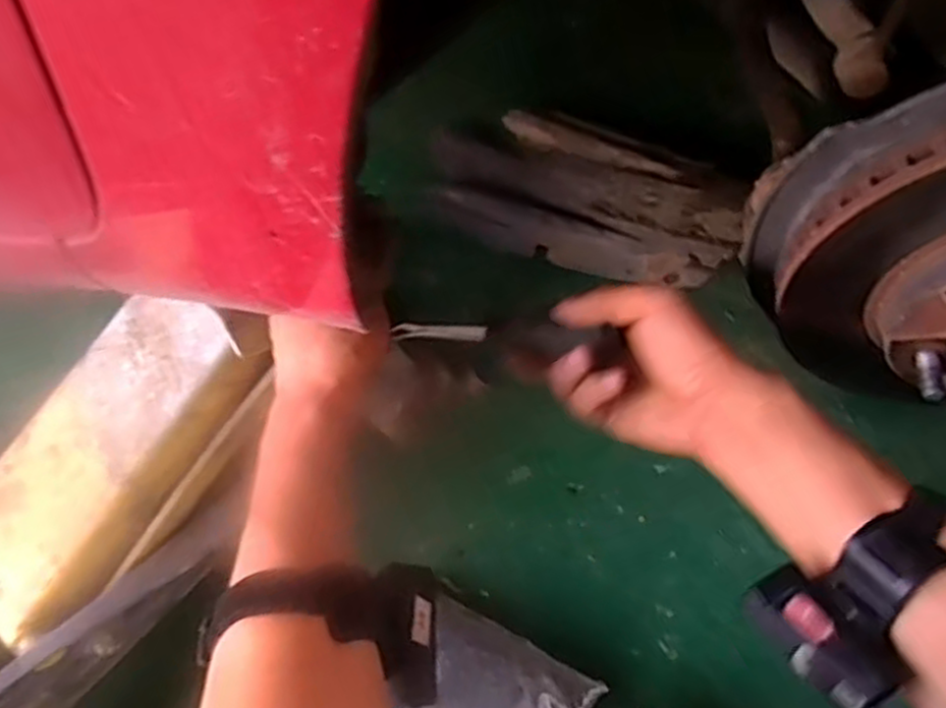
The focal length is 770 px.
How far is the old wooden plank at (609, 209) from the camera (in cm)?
84.6
